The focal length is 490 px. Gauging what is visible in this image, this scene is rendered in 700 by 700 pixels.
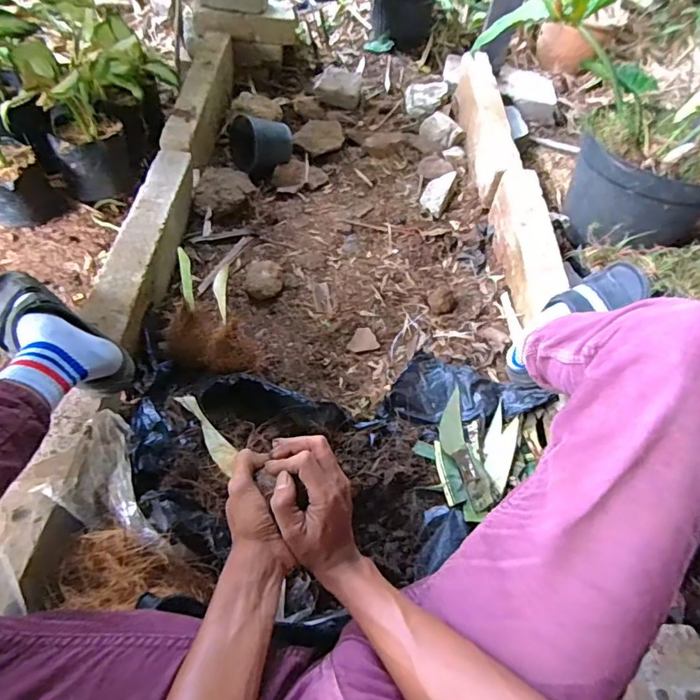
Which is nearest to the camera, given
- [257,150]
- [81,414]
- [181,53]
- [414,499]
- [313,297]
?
[81,414]

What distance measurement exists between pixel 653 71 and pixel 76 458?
233.5cm

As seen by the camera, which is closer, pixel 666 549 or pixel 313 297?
pixel 666 549

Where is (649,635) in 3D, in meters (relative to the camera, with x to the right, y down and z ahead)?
(0.225, 0.214, 0.373)

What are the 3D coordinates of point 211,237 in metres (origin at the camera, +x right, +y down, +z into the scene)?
(-0.330, -0.268, 1.166)

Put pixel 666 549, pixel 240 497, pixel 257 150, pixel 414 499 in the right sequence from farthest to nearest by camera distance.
pixel 257 150 > pixel 414 499 > pixel 240 497 > pixel 666 549

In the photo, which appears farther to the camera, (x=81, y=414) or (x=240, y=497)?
(x=81, y=414)

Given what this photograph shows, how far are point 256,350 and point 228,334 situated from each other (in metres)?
0.106

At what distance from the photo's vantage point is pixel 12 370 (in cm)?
58.0

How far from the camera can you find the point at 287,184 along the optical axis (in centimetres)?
131.0

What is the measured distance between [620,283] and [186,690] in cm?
84.7

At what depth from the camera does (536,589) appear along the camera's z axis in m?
0.392

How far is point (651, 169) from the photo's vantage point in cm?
115.1

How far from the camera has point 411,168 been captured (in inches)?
56.85

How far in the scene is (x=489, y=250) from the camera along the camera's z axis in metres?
1.222

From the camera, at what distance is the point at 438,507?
78.1 centimetres

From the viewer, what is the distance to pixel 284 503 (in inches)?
17.81

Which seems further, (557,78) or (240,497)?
(557,78)

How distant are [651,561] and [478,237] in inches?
38.23

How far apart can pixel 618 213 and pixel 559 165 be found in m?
0.497

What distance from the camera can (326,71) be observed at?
1.600 metres

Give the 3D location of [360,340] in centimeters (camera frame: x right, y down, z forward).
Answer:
(2.2, -2.0, 102.0)

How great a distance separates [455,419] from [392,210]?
0.652m
